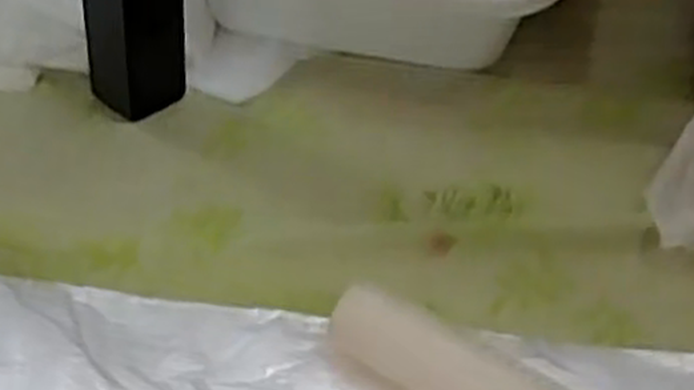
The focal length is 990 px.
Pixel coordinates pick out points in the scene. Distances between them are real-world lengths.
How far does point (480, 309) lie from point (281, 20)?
0.905 feet

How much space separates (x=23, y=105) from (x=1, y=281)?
210 millimetres

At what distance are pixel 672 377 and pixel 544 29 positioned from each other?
382mm

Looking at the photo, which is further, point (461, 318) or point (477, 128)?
point (477, 128)

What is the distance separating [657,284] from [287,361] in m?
0.230

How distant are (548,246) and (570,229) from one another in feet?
0.080

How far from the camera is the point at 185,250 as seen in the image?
592mm

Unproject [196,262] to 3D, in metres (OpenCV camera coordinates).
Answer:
(-0.090, 0.041, 0.586)

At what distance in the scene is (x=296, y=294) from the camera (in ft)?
1.869

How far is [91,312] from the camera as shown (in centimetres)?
52.5

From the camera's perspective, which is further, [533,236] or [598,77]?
[598,77]

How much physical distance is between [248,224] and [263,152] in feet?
0.241

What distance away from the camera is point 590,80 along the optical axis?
0.778 metres

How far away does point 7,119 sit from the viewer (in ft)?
2.263

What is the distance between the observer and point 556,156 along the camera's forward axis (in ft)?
2.308

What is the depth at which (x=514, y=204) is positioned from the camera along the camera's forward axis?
2.155ft

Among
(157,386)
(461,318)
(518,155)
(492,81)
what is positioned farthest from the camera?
(492,81)

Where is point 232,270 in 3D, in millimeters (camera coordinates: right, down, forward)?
(-68, 45, 583)

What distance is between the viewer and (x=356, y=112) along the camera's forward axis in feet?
2.358

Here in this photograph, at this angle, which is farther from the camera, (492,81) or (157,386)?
(492,81)

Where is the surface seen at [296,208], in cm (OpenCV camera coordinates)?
(-3.3, 0.9, 63.4)

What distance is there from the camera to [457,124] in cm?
72.2

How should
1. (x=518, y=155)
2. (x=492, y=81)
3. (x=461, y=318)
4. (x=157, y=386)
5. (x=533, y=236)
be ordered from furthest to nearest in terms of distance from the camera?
(x=492, y=81) > (x=518, y=155) > (x=533, y=236) > (x=461, y=318) > (x=157, y=386)
